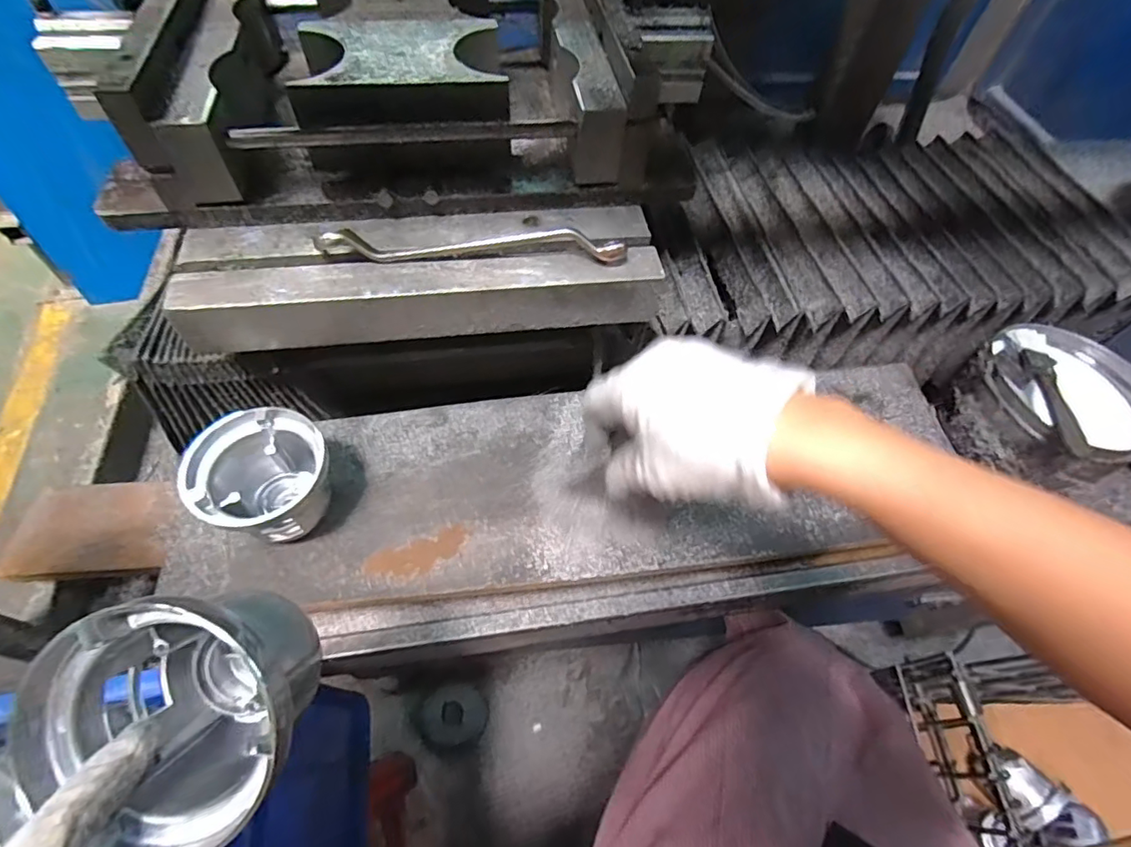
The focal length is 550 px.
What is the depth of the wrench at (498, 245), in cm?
39.0
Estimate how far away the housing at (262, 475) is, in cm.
42.8
